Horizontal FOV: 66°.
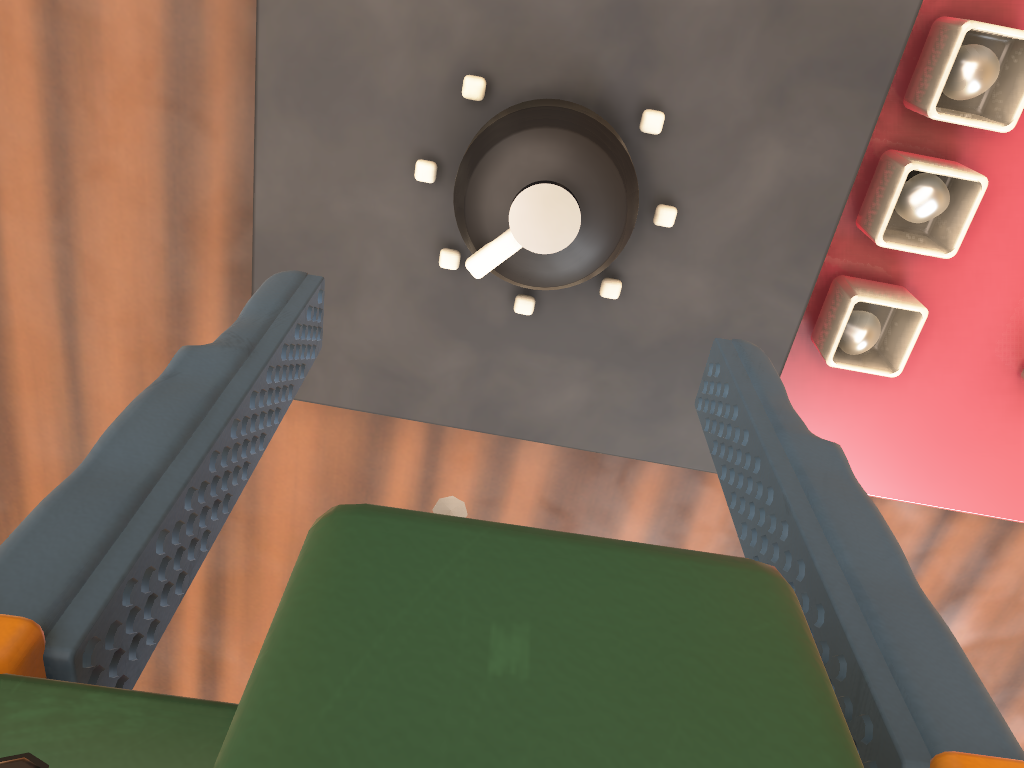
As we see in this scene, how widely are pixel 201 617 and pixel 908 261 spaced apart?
1.402 ft

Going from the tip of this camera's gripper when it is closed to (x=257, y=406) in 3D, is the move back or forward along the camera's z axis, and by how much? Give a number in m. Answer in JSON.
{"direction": "back", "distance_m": 0.045}

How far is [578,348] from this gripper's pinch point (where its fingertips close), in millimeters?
160

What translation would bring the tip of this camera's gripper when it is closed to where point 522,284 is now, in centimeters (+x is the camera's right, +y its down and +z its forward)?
(0.3, -2.7, 11.9)

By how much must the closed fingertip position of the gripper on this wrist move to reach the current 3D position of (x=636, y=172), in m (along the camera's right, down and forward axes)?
(0.045, -0.069, 0.123)

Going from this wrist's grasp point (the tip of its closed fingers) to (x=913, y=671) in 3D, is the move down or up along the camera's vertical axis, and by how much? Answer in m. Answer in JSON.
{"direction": "down", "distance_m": 0.041}

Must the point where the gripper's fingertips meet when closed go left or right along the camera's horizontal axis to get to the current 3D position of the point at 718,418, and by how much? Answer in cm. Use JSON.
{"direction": "right", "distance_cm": 3.9}

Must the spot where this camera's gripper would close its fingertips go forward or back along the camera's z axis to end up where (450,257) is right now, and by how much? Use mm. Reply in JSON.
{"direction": "forward", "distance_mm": 137}

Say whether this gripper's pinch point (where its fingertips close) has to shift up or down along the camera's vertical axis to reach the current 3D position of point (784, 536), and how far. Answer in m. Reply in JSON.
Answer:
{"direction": "down", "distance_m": 0.031}

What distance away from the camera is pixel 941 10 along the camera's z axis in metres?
0.30

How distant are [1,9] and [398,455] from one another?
25.6cm

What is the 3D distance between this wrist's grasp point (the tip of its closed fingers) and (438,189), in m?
0.15

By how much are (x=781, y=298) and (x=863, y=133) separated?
6.6 centimetres

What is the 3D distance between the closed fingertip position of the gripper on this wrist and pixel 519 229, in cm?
10.7

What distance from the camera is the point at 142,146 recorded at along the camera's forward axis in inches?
13.56

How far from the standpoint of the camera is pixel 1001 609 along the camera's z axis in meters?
0.44

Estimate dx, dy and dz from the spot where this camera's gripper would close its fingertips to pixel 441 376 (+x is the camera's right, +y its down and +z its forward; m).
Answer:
(-0.031, 0.006, 0.167)

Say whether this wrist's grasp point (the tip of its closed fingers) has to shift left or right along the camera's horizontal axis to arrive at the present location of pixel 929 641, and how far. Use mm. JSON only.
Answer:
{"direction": "right", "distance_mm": 48}

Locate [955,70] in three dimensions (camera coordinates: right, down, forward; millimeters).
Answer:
(163, -115, 292)

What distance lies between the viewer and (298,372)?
148 millimetres
